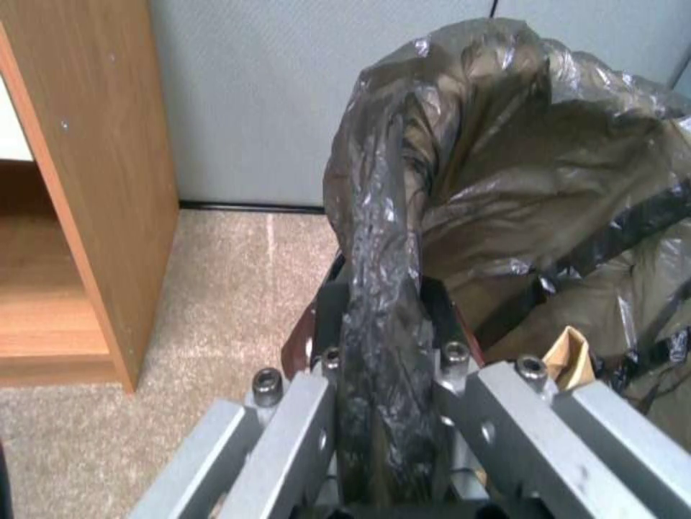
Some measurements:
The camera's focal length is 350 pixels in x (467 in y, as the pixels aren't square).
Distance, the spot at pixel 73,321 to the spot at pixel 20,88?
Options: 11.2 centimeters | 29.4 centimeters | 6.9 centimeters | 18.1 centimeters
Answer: 29.4 centimeters
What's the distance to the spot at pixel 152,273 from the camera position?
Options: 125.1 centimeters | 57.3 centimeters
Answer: 57.3 centimeters
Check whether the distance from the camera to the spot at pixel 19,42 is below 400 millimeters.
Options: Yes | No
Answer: Yes
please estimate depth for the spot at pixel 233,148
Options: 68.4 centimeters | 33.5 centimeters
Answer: 68.4 centimeters
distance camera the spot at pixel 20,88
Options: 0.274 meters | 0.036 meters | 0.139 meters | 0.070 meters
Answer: 0.274 meters
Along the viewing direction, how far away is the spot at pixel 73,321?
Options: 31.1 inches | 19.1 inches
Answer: 19.1 inches
